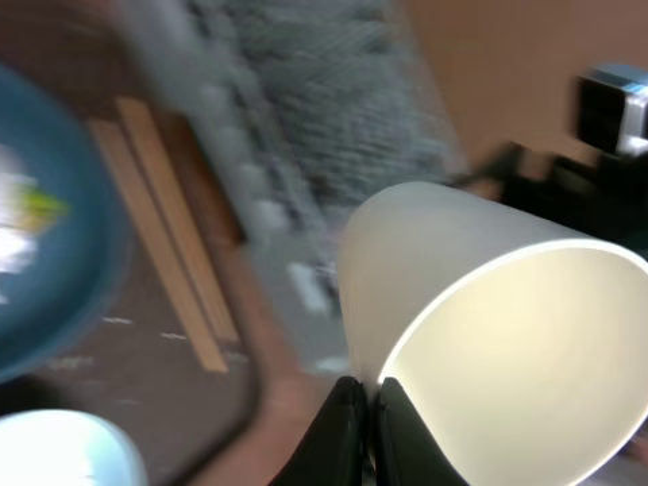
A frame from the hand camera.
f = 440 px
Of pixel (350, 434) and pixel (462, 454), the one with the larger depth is pixel (462, 454).
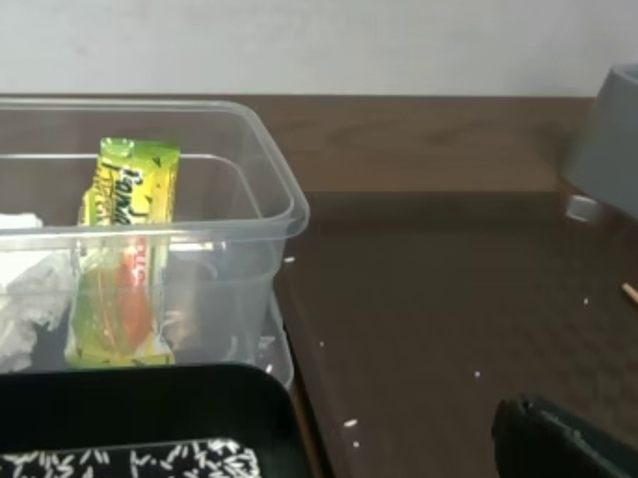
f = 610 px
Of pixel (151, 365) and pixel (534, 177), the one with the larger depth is pixel (534, 177).
